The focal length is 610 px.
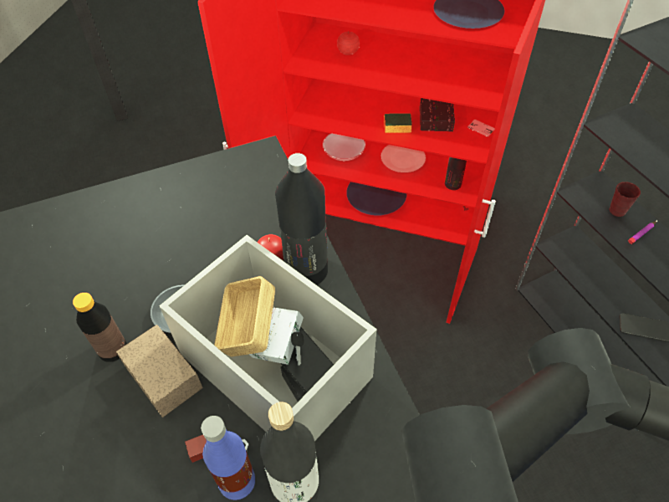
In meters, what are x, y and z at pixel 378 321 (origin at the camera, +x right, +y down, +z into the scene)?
(0.164, 0.264, 2.266)

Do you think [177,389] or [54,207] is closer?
[177,389]

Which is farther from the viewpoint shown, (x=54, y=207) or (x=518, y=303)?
(x=518, y=303)

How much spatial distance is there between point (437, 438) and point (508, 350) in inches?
68.75

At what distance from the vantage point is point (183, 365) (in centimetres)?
106.1

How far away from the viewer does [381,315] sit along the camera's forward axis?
228.2 centimetres

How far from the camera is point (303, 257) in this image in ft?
3.771

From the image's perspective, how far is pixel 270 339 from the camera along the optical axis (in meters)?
1.030

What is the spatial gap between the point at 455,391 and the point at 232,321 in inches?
48.47

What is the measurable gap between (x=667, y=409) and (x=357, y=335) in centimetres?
47.3

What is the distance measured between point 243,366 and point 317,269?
23.2 centimetres

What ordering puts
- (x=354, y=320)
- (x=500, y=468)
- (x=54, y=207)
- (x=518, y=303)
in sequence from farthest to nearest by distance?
(x=518, y=303)
(x=54, y=207)
(x=354, y=320)
(x=500, y=468)

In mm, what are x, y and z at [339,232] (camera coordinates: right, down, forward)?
(19, -78, 2535)

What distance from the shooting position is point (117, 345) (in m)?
1.111

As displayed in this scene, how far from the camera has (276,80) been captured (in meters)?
2.051

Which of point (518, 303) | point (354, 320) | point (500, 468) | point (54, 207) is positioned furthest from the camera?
point (518, 303)

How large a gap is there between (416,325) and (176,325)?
4.517ft

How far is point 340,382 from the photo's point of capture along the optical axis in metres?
0.974

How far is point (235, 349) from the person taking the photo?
1010 mm

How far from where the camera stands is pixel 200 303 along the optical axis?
1077 mm

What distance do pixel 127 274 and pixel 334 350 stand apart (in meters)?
0.469

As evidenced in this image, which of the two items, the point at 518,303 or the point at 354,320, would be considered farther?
the point at 518,303

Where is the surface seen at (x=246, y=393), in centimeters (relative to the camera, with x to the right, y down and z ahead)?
(-14.0, 22.7, 96.7)
